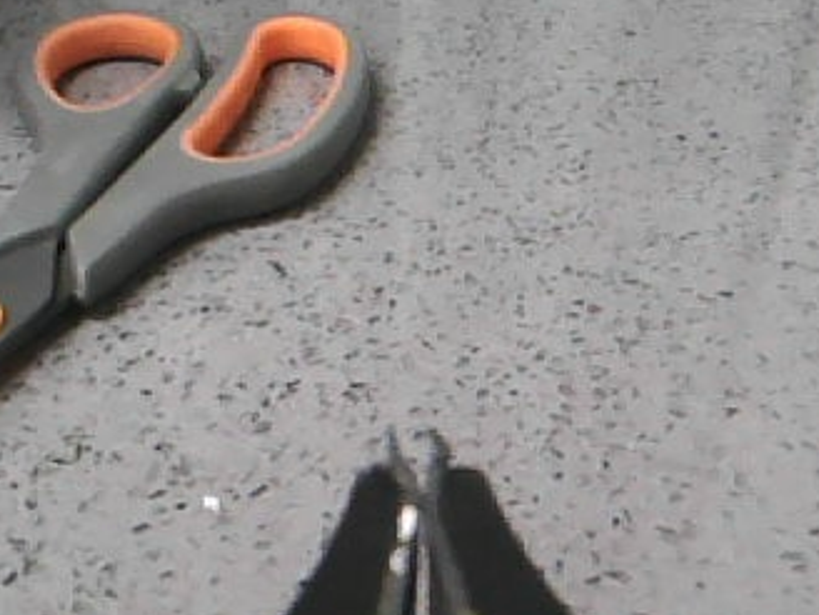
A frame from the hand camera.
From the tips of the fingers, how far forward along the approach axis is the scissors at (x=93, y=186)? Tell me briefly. Looking down the gripper's axis, the fingertips are behind the scissors at (x=93, y=186) by 11.6 cm.
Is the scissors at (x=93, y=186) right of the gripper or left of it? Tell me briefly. For alignment with the scissors at (x=93, y=186), the direction of travel is left.
